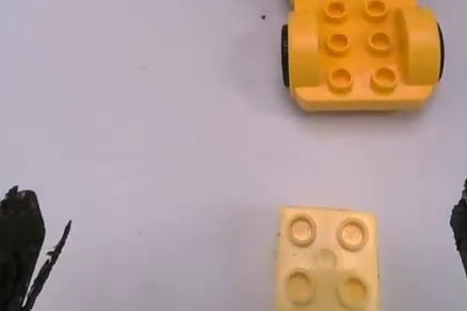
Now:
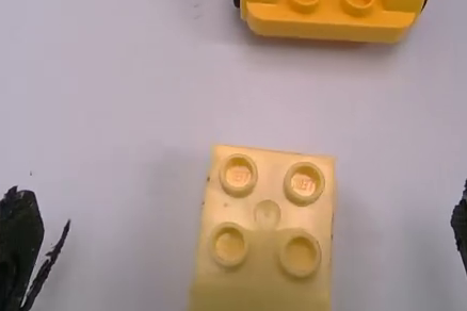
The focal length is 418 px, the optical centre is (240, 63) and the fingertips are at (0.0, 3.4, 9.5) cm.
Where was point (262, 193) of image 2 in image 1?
[321, 243]
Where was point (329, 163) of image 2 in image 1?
[372, 218]
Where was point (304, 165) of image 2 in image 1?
[352, 220]
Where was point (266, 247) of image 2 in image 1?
[328, 286]
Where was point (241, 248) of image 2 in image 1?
[308, 288]
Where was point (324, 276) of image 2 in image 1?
[374, 308]
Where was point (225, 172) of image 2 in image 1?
[291, 227]
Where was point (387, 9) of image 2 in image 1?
[409, 84]
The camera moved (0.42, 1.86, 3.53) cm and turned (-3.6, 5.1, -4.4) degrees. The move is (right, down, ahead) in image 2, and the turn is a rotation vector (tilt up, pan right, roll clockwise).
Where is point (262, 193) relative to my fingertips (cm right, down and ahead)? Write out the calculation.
Match in image 1: (321, 243)
Lens distortion: small
Corrected for the turn = (321, 243) rotated by (3.6, -5.1, 4.4) degrees = (269, 215)
Parallax in y = 215 - 193 = 22 px
Pixels from centre = 215 - 63 = 152 px
Depth = (focal length · move down - pixels from centre · move ahead) / parallax = (418 · 1.86 - 152 · 3.53) / 22 = (777.48 - 536.56) / 22 = 240.92 / 22 = 11.0 cm
Right of the camera = (x - centre x) · depth / focal length = (262 - 240) · 11.0 / 418 = 0.6 cm
Down from the camera = (y - centre y) · depth / focal length = (193 - 63) · 11.0 / 418 = 3.4 cm
From the fingertips = (right, down, depth) - fingertips = (0.6, 3.4, 11.0) - (0.0, 3.4, 9.5) = (0.6, 0.0, 1.5) cm
Is that point where the fingertips would close? maybe
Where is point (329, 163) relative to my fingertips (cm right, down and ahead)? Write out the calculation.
Match in image 1: (372, 218)
Lens distortion: small
Corrected for the turn = (372, 218) rotated by (3.6, -5.1, 4.4) degrees = (319, 194)
Parallax in y = 194 - 163 = 31 px
Pixels from centre = 194 - 63 = 131 px
Depth = (focal length · move down - pixels from centre · move ahead) / parallax = (418 · 1.86 - 131 · 3.53) / 31 = (777.48 - 462.43) / 31 = 315.05 / 31 = 10.2 cm
Right of the camera = (x - centre x) · depth / focal length = (329 - 240) · 10.2 / 418 = 2.2 cm
Down from the camera = (y - centre y) · depth / focal length = (163 - 63) · 10.2 / 418 = 2.4 cm
From the fingertips = (right, down, depth) - fingertips = (2.2, 2.4, 10.2) - (0.0, 3.4, 9.5) = (2.2, -1.0, 0.7) cm
Is that point where the fingertips would close? maybe
